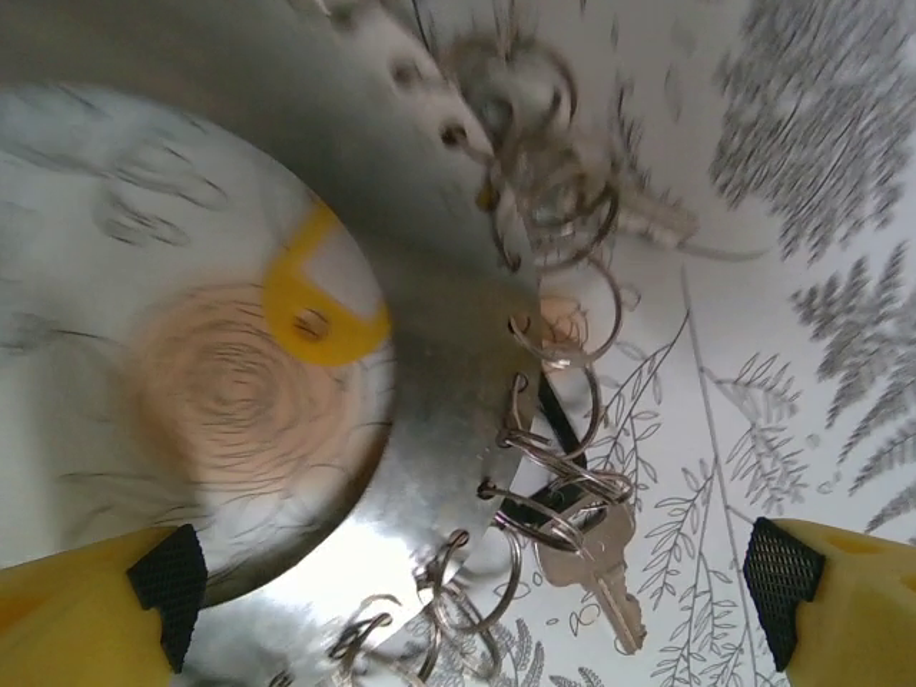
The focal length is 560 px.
### Which side of the yellow tag located at 332,322 needs a block so the metal key located at 596,568 can't slide sideways into it, right or left, from the camera's view?
right

### If a tape measure were stretched from the yellow tag located at 332,322 to the metal key located at 596,568, which way would it unroll in the image, right or left?
right

### If the robot collected items in top-down order as shown in the photo, which of the metal key located at 596,568 or the yellow tag located at 332,322 would be collected later?
the metal key

